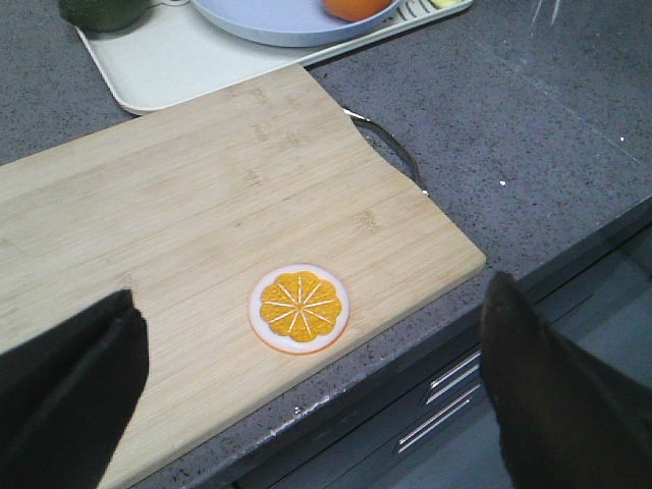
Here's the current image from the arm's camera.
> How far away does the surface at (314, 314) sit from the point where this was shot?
Somewhere near 11.2 inches.
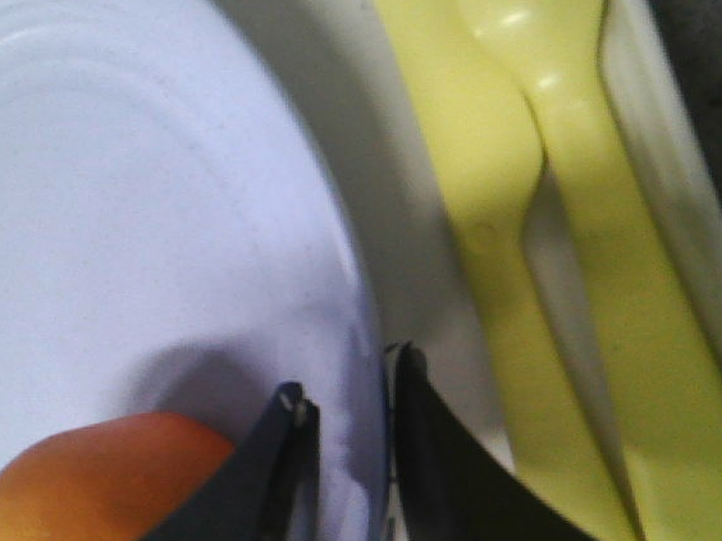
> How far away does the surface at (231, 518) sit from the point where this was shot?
Somewhere near 2.9 inches.
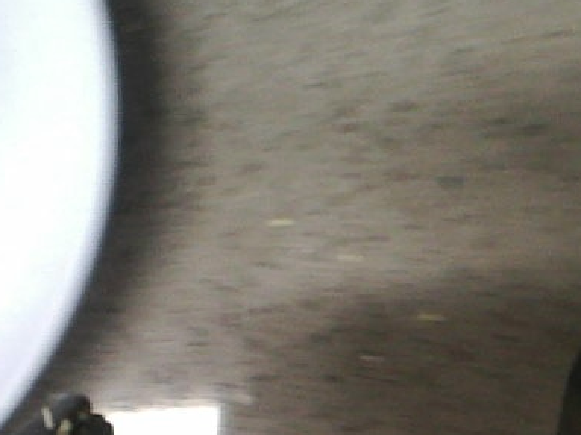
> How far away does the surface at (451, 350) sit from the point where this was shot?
Somewhere near 7.6 inches.
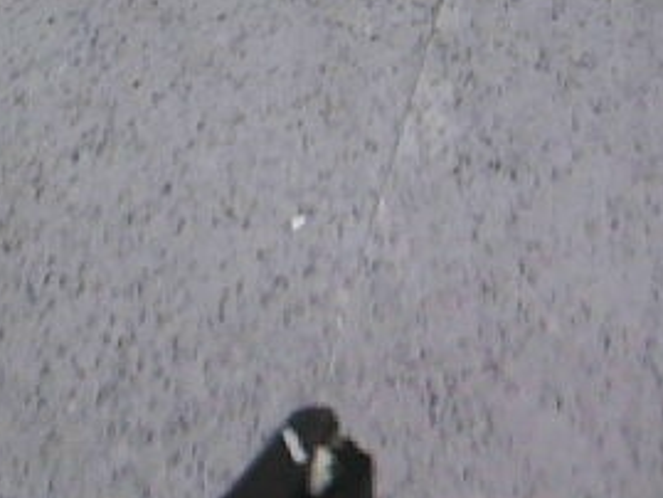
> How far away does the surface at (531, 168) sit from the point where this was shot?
Somewhere near 13.1 inches.
